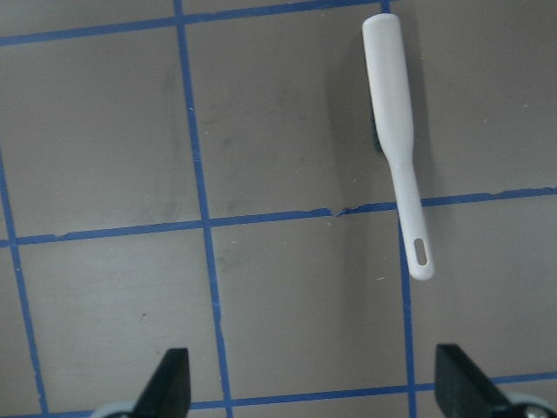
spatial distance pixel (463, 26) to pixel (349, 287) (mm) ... 335
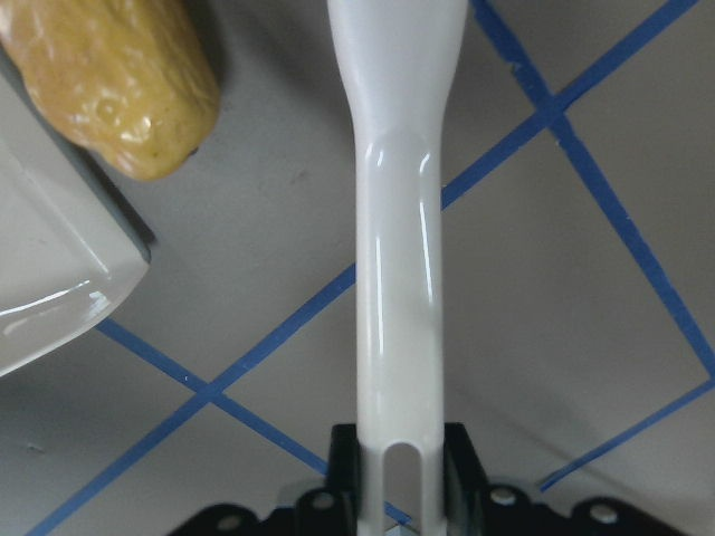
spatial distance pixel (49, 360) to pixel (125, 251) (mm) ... 83
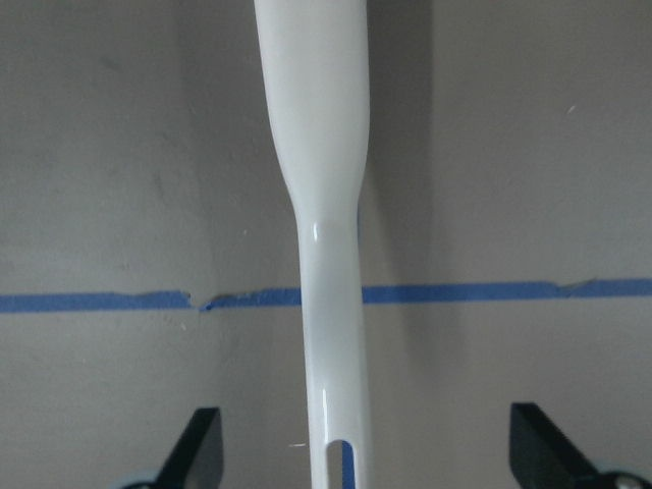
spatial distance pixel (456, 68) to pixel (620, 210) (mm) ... 109
